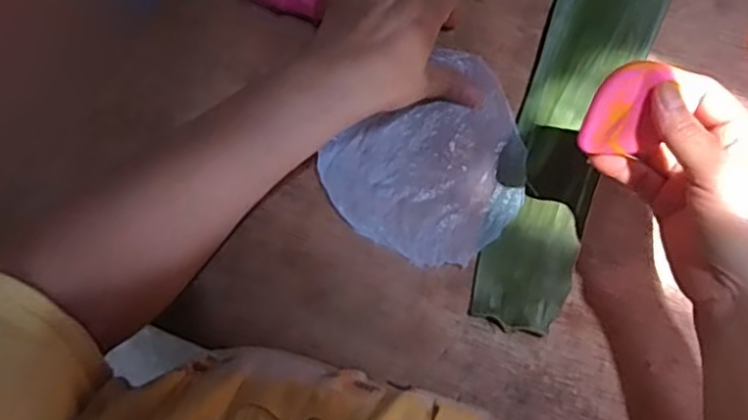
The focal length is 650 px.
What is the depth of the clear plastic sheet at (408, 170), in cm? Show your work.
Edge pixels: (342, 219), (499, 82)
Actual size: about 13.7 cm
Size in the image = sqrt((499 - 342)^2 + (219 - 82)^2) = 208 px
Depth = focal length * actual size / size in the image = 650 * 13.7 / 208 = 42.8 cm
